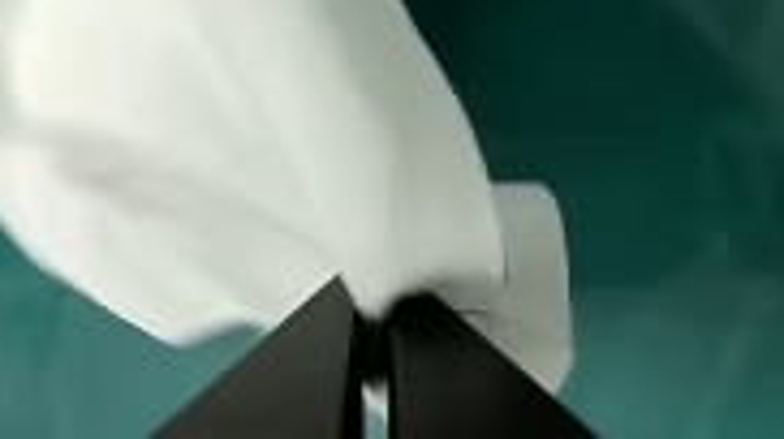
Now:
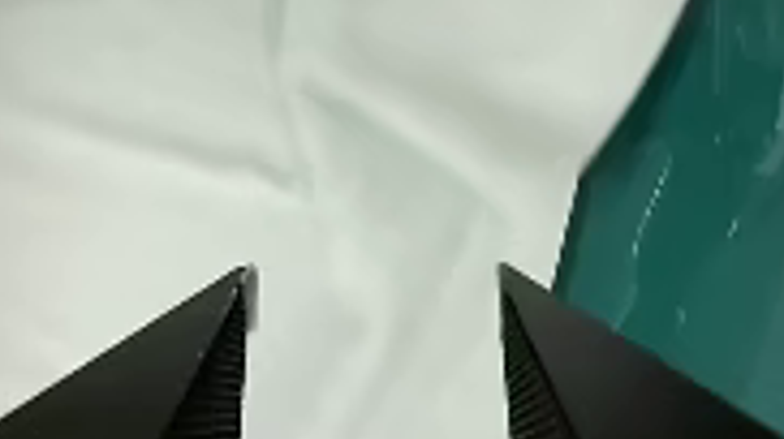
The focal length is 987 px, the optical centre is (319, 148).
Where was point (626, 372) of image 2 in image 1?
on the gripper
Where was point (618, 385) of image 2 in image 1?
on the gripper
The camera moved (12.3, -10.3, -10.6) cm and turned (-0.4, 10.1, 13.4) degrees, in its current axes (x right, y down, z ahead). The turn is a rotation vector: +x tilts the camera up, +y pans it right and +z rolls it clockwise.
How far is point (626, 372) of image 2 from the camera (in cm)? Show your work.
Match in image 1: it moves with the camera, so can't triangulate
Depth ~ 12.4 cm
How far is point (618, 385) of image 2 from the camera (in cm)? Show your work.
Match in image 1: it moves with the camera, so can't triangulate
Depth ~ 12.0 cm
